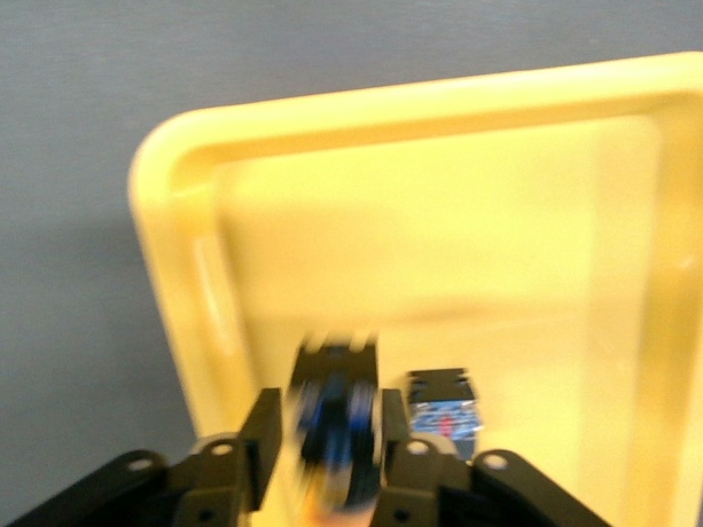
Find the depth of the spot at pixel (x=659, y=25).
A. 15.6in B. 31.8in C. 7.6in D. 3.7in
C. 7.6in
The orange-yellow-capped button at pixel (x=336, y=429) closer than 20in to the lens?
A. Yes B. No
A. Yes
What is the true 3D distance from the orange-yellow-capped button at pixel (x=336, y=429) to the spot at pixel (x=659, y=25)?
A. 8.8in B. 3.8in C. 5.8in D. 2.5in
A. 8.8in
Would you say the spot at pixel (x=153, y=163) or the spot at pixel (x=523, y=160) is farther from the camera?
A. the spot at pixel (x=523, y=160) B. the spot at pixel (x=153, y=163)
A. the spot at pixel (x=523, y=160)
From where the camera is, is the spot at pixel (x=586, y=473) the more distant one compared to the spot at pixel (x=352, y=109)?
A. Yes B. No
A. Yes
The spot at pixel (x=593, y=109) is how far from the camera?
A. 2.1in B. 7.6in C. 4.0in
B. 7.6in
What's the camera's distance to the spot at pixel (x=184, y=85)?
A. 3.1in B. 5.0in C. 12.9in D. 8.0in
D. 8.0in
